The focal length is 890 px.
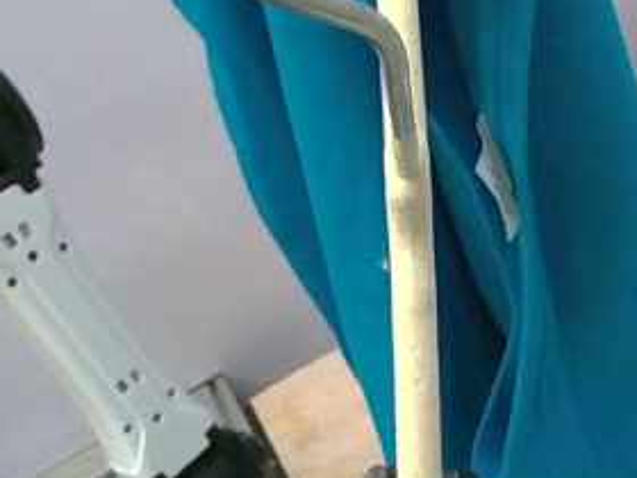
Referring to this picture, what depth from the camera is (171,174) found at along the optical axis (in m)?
0.859

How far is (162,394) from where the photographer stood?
55.9cm

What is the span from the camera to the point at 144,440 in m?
0.550

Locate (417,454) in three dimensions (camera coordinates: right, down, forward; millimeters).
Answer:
(13, 29, 120)

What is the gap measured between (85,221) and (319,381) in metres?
0.258

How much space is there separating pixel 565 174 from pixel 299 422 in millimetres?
665

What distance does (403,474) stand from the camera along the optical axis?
120mm

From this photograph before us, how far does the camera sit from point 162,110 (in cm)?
83.6

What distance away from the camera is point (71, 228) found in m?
0.852

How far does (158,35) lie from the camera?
81.4 cm

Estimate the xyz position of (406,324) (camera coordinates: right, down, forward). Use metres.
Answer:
(0.013, 0.012, 0.127)

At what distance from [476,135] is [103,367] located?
15.77 inches

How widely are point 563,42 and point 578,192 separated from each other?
3.2 cm

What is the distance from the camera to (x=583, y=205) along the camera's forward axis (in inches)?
7.66

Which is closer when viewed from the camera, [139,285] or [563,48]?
[563,48]

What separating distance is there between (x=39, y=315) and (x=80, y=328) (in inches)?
0.91

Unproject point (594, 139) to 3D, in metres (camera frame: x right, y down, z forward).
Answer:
(0.060, -0.021, 0.191)

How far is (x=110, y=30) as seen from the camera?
2.638 feet

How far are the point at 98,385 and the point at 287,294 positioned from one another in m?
0.405
